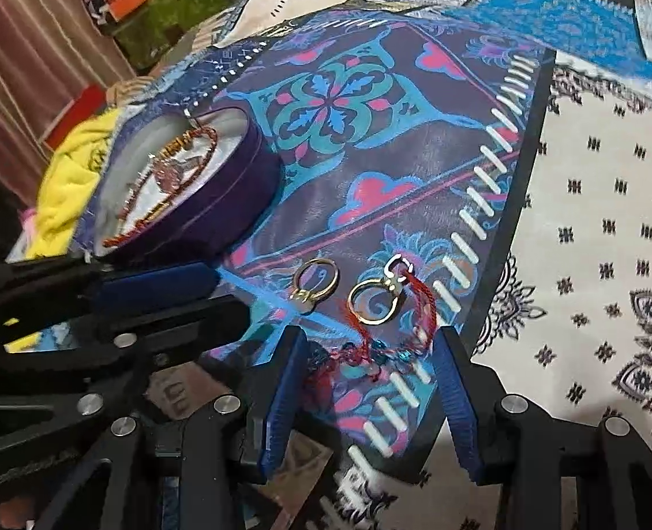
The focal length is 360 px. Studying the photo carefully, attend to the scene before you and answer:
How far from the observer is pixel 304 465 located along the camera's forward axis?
10.7 cm

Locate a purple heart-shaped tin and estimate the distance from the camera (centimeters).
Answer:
(239, 191), 14.7 centimeters

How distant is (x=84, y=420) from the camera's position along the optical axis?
6.6 centimetres

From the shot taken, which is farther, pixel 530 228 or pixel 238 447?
pixel 530 228

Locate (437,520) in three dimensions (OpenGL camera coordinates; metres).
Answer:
(0.033, -0.083, -0.089)

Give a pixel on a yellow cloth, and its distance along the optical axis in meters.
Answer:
[71,179], 0.439 meters

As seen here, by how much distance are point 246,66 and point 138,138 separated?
0.10m

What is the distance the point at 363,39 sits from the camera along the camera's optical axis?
194mm

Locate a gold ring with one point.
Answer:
(317,280)

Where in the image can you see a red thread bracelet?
(412, 329)

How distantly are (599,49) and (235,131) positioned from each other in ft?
1.17

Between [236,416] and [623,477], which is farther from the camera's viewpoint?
[236,416]

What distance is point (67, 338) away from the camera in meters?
0.16

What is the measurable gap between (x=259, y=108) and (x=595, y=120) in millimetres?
182

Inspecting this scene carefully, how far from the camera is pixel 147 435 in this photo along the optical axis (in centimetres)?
7.2

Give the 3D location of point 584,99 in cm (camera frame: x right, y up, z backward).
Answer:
(11.8, 7.7, -12.0)

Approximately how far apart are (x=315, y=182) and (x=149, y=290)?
0.09m

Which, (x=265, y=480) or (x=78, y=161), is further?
(x=78, y=161)

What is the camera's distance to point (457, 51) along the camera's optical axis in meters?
0.16

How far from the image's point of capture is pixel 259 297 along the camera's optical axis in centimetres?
15.0

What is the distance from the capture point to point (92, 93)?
96.8 cm
